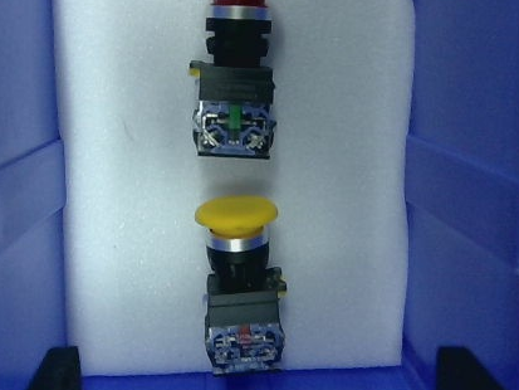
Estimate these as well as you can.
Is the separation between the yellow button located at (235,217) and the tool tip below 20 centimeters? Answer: yes
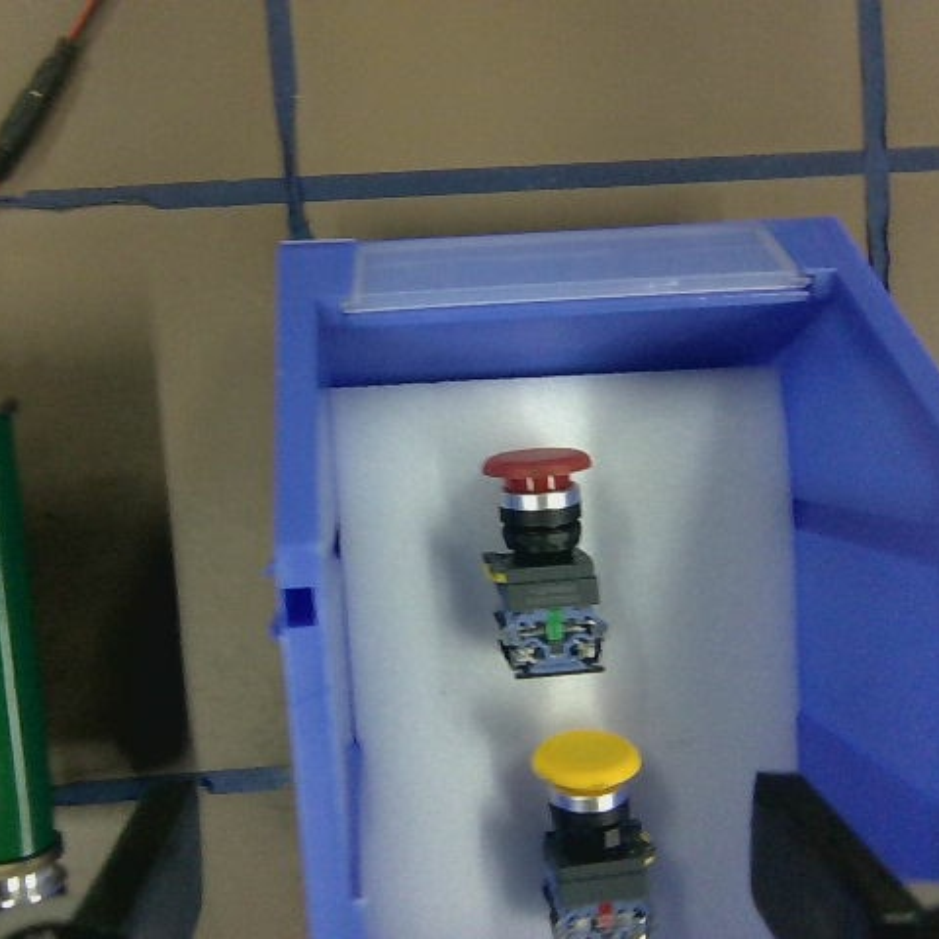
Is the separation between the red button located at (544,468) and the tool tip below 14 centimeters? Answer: no
